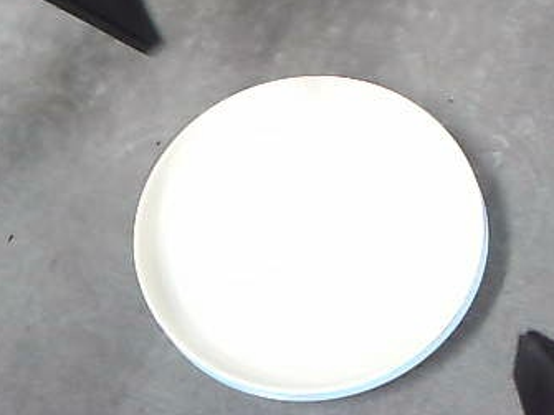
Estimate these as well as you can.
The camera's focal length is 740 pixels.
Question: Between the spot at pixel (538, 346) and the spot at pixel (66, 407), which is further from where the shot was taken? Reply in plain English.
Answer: I'd go with the spot at pixel (66, 407).

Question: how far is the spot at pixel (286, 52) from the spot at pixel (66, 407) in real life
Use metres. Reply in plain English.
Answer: ~0.287 meters

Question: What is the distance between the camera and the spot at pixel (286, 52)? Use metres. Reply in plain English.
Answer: Looks like 0.546 meters.

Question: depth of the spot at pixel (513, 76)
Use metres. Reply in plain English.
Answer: It's 0.492 meters away.

